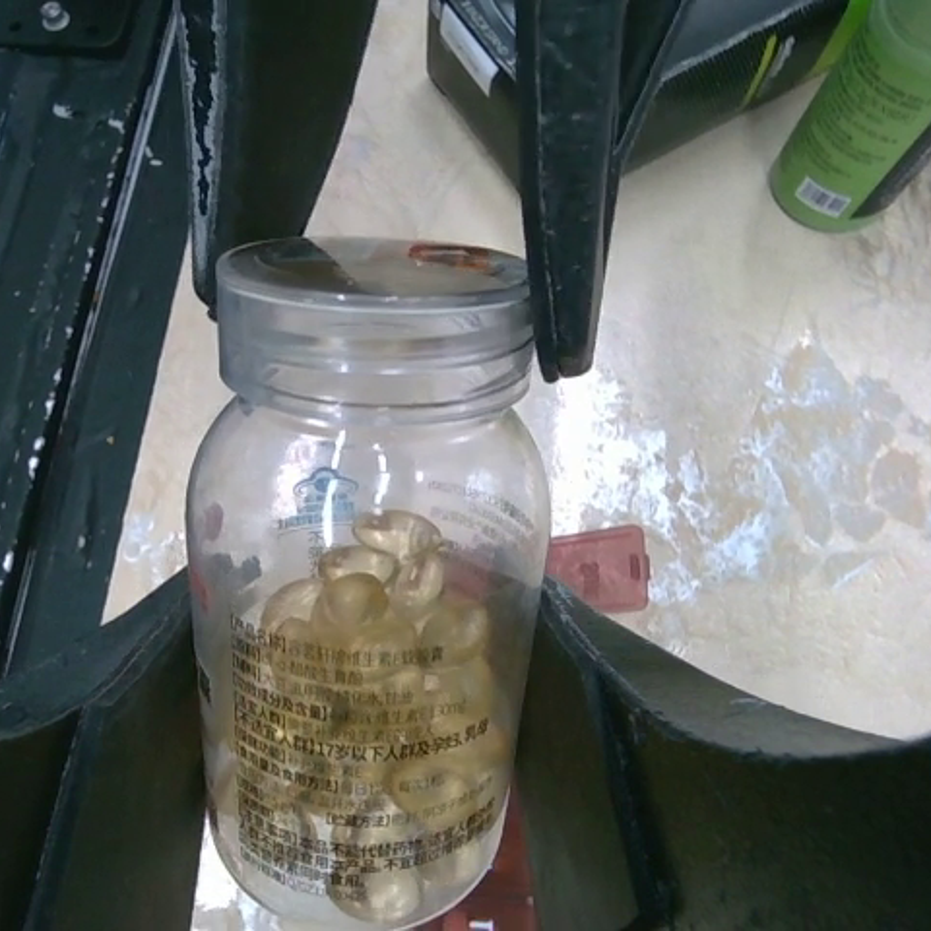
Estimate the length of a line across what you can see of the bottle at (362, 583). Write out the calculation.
Actual span ≈ 4.8 cm
Edges: (191, 583), (542, 583)
Apparent span = 542 − 191 = 351 px
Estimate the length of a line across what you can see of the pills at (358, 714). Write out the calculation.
Actual span ≈ 3.7 cm
Edges: (236, 700), (505, 732)
Apparent span = √((505 − 236)² + (732 − 700)²) = 271 px
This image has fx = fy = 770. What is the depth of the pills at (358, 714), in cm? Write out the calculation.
Depth = focal length × actual span / apparent span = 770 × 3.7 / 271 = 10.5 cm
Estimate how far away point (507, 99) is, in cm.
30.0
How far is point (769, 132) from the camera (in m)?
0.336
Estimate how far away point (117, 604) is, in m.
0.295
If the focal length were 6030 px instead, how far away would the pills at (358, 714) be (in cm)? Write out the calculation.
Depth = focal length × actual span / apparent span = 6030 × 3.7 / 271 = 82.3 cm
